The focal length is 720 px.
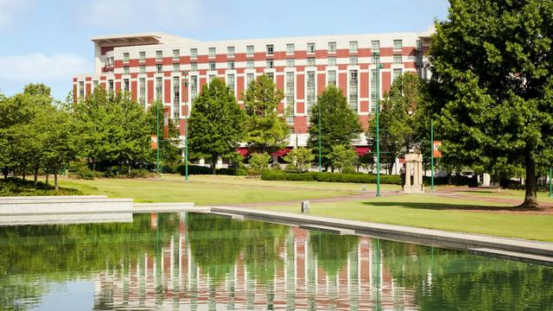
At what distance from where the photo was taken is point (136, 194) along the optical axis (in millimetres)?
50562

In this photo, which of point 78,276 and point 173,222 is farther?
point 173,222

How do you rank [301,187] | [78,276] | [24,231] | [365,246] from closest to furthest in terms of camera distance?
[78,276]
[365,246]
[24,231]
[301,187]

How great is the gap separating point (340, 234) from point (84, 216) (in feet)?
53.7

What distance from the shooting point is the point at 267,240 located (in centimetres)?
2195

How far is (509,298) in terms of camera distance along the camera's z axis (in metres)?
11.9

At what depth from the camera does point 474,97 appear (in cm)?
3444

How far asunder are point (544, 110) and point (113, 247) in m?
22.4

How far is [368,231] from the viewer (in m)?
24.5

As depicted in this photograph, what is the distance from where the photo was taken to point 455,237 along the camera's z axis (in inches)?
806

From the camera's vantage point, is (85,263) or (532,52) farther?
(532,52)

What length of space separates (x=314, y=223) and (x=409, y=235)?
639 centimetres

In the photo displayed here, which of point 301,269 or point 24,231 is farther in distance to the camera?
point 24,231

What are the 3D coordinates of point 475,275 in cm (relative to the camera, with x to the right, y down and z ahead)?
(404, 243, 1460)

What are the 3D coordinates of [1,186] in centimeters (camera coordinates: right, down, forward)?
(-1694, 189, 4428)

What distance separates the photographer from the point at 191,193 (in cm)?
5159

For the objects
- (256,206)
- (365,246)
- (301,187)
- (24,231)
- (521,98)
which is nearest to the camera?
(365,246)

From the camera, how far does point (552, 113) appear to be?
33.5m

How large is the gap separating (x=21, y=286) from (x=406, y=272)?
766 cm

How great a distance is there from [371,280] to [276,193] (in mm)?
40467

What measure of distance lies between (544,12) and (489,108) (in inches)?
200

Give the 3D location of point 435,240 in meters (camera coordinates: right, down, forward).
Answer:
(4.70, 2.51, 21.19)

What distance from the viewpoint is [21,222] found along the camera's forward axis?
31.3m
